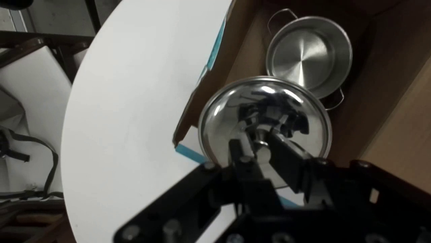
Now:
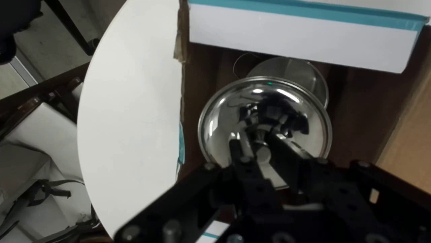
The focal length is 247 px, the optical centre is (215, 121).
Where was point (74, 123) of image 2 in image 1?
[68, 79]
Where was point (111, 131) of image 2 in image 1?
[116, 75]
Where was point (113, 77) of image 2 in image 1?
[141, 20]
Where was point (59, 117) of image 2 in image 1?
[55, 67]
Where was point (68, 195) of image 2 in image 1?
[26, 159]
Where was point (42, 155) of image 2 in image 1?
[17, 105]
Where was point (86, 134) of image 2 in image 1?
[88, 74]
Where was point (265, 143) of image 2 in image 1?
moved
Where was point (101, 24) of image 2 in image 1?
hidden
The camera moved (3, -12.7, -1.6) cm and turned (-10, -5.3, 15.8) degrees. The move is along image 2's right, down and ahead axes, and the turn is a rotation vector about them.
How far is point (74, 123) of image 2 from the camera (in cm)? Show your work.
Same point in image 1: (68, 79)
Lens distortion: small
Corrected for the turn = (68, 79) rotated by (10, 5.3, -15.8) degrees = (82, 75)
Disparity in y = 75 − 123 = -48 px
Pixels from centre = 75 − 121 = -46 px
Depth = (focal length × move down − pixels from centre × move ahead) ÷ disparity = (247 × (-12.7) − (-46) × (-1.6)) ÷ (-48) = (-3136.9 − 73.6) ÷ (-48) = -3210.5 ÷ (-48) = 66.9 cm
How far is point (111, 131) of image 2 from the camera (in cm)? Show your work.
Same point in image 1: (116, 75)
Lens distortion: small
Corrected for the turn = (116, 75) rotated by (10, 5.3, -15.8) degrees = (124, 58)
Disparity in y = 58 − 131 = -73 px
Pixels from centre = 58 − 121 = -63 px
Depth = (focal length × move down − pixels from centre × move ahead) ÷ disparity = (247 × (-12.7) − (-63) × (-1.6)) ÷ (-73) = (-3136.9 − 100.8) ÷ (-73) = -3237.7 ÷ (-73) = 44.4 cm
